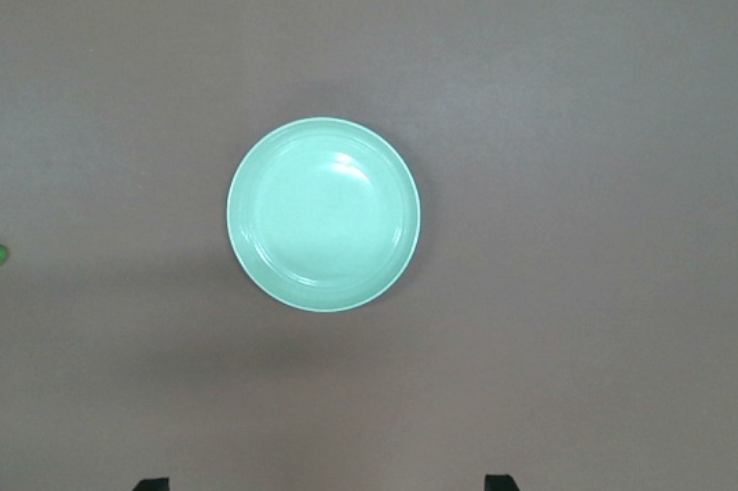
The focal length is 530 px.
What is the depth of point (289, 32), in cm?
52.8
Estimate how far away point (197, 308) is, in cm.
59.2
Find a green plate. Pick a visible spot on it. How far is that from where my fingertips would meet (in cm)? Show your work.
Where the fingertips would meet: at (327, 486), depth ≈ 16.4 cm
Green plate: at (324, 204), depth ≈ 56.2 cm
Ahead = object depth - fingertip depth = 56.2 - 16.4 = 39.8 cm
Right of the fingertips ≈ -2.9 cm
Down from the fingertips ≈ -15.3 cm
Distance = √(ahead² + right² + down²) = √(39.8² + (-2.9)² + (-15.3)²) = 42.7 cm
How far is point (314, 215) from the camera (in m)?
0.564
